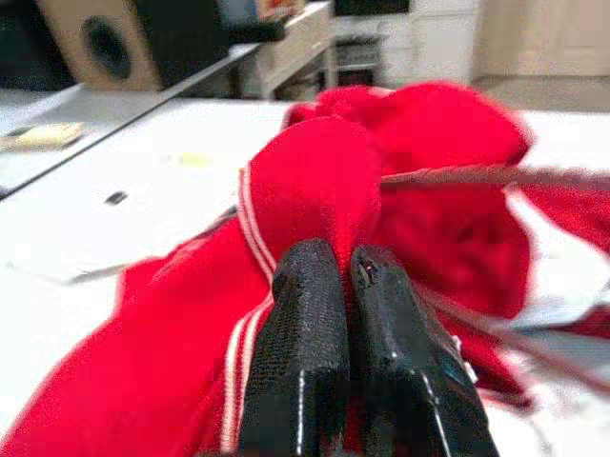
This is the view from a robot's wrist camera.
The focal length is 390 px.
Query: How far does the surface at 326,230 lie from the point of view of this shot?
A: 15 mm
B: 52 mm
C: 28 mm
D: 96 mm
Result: D
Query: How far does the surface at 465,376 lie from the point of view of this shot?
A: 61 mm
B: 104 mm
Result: A
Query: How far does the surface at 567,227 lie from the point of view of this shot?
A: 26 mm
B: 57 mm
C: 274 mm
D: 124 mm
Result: C
